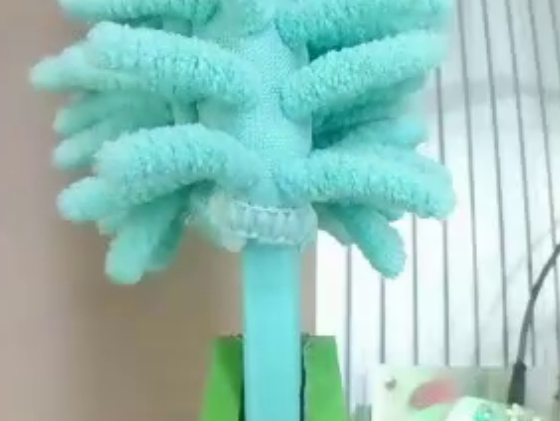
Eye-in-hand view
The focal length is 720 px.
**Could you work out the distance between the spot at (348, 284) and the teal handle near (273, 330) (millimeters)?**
450 millimetres

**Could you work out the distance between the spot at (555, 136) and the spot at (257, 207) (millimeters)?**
624 millimetres

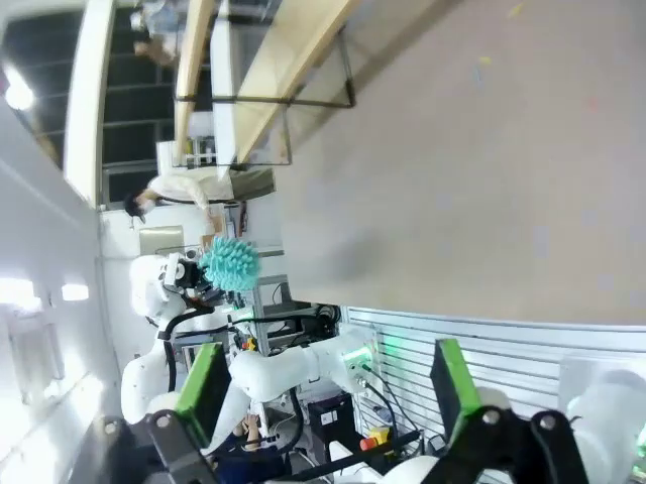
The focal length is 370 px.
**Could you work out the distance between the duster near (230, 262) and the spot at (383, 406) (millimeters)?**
639 millimetres

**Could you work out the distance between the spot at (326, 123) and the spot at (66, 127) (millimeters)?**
5025 millimetres

